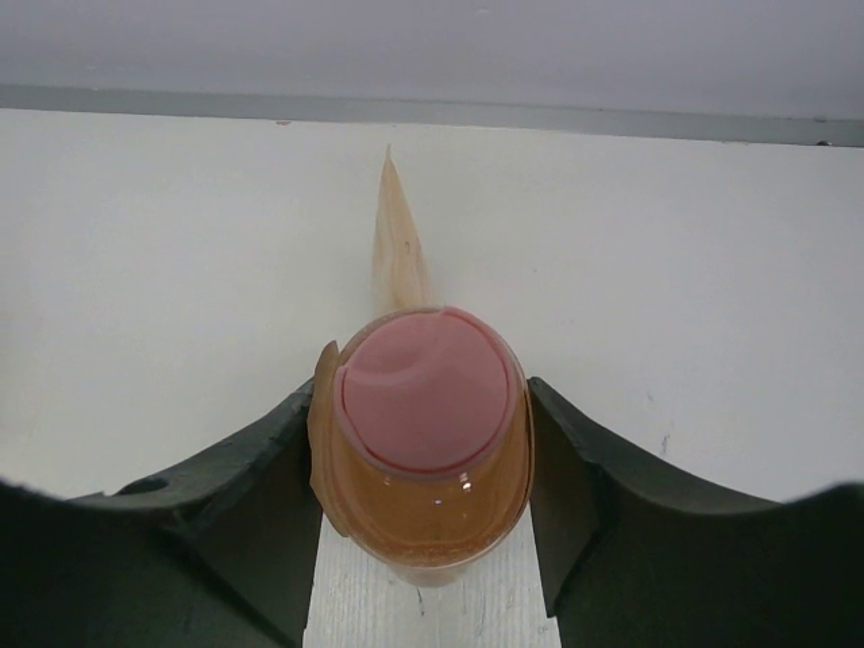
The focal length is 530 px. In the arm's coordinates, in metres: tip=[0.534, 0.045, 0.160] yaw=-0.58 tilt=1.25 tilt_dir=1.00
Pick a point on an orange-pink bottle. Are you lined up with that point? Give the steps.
Orange-pink bottle: pixel (429, 459)
Spot straight below the gripper: (429, 389)
Gap right in the picture ~ 0.001 m
Gap up in the picture ~ -0.025 m
Picture right, in the arm's axes = (cos(yaw), sin(yaw)) = (cos(-0.58), sin(-0.58)) = (0.836, -0.548)
Picture up, in the arm's axes = (-sin(yaw), cos(yaw)) = (0.548, 0.836)
Move = gap right * picture right + gap up * picture up = 0.001 * (0.836, -0.548) + (-0.025) * (0.548, 0.836) = (-0.013, -0.021) m
Target = tip + move = (0.534, 0.045) + (-0.013, -0.021) = (0.521, 0.024) m
Distance to move = sqrt((-0.013)**2 + (-0.021)**2) = 0.025 m
Lined up (within 0.02 m)? 0.025 >= 0.02, so no
